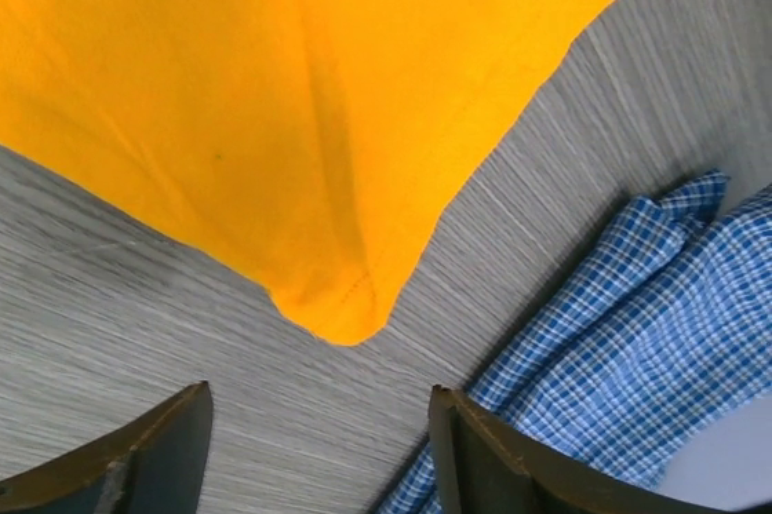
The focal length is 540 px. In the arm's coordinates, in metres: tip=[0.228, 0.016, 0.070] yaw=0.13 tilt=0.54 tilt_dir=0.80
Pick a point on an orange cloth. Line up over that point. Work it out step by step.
Orange cloth: at (295, 138)
Where the gripper would land: (255, 301)
Offset right in the image ~ 0.015 m
Offset up in the image ~ 0.056 m
Image right, in the arm's axes = (cos(yaw), sin(yaw)) = (cos(0.13), sin(0.13)) = (0.992, 0.130)
Image up, in the arm's axes = (-sin(yaw), cos(yaw)) = (-0.130, 0.992)
Move = offset right * image right + offset up * image up = 0.015 * (0.992, 0.130) + 0.056 * (-0.130, 0.992) = (0.008, 0.058) m
Target = tip + move = (0.228, 0.016) + (0.008, 0.058) = (0.236, 0.074) m
Distance to move = sqrt(0.008**2 + 0.058**2) = 0.059 m
Lined up before the move (within 0.02 m)? 0.059 >= 0.02, so no
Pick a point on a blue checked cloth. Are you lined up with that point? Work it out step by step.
Blue checked cloth: at (651, 345)
Where the gripper would land: (255, 301)
Offset right in the image ~ 0.175 m
Offset up in the image ~ -0.041 m
Image right, in the arm's axes = (cos(yaw), sin(yaw)) = (cos(0.13), sin(0.13)) = (0.992, 0.130)
Image up, in the arm's axes = (-sin(yaw), cos(yaw)) = (-0.130, 0.992)
Move = offset right * image right + offset up * image up = 0.175 * (0.992, 0.130) + (-0.041) * (-0.130, 0.992) = (0.179, -0.018) m
Target = tip + move = (0.228, 0.016) + (0.179, -0.018) = (0.407, -0.002) m
Distance to move = sqrt(0.179**2 + (-0.018)**2) = 0.180 m
Lined up (within 0.02 m)? 0.180 >= 0.02, so no
